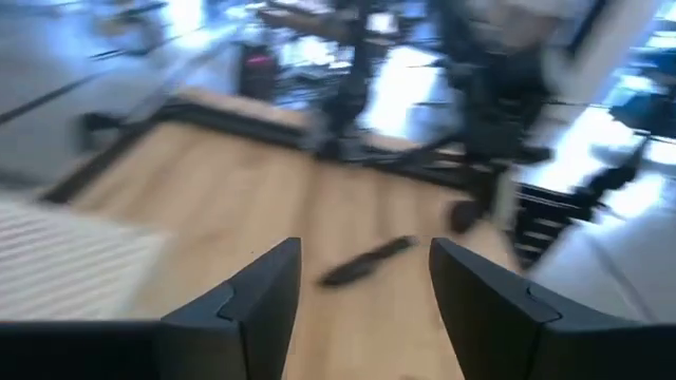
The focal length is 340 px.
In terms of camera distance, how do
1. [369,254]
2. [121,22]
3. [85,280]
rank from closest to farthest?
1. [85,280]
2. [369,254]
3. [121,22]

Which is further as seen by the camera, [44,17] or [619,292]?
[44,17]

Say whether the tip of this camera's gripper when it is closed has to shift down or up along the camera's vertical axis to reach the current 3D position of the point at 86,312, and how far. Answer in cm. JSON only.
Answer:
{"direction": "down", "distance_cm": 6.8}

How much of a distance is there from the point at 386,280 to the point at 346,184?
241 millimetres

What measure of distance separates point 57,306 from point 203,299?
0.264 m

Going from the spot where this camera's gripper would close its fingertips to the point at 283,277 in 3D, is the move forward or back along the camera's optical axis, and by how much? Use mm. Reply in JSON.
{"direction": "back", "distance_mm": 30}

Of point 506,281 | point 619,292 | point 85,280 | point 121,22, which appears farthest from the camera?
point 121,22

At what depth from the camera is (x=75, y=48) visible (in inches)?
113.33

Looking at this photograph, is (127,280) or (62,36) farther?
(62,36)

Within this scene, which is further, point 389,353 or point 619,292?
point 619,292

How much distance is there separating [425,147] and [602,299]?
79.49 inches

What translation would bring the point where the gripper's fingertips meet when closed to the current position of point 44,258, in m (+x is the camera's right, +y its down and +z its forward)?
(-0.250, 0.033, 0.166)

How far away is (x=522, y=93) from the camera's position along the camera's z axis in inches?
16.33

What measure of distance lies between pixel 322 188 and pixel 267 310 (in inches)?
23.68

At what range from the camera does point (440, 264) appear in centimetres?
9.8

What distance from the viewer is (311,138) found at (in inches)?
30.18

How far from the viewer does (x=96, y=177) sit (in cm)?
54.8

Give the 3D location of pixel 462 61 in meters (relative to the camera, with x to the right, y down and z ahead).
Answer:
(0.163, -0.177, 0.456)

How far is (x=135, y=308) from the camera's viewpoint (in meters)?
0.395

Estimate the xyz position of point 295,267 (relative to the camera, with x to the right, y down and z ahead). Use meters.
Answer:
(-0.012, 0.020, 0.091)

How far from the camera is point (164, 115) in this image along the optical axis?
72.7cm

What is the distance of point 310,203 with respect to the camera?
624 millimetres

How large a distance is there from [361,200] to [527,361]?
1.990 ft

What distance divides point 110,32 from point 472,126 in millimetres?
3598

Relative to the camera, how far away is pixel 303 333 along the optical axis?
0.422 m

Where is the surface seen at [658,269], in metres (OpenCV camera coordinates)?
(2.265, 0.541, 2.412)

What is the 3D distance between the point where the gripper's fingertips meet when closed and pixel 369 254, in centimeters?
44.7
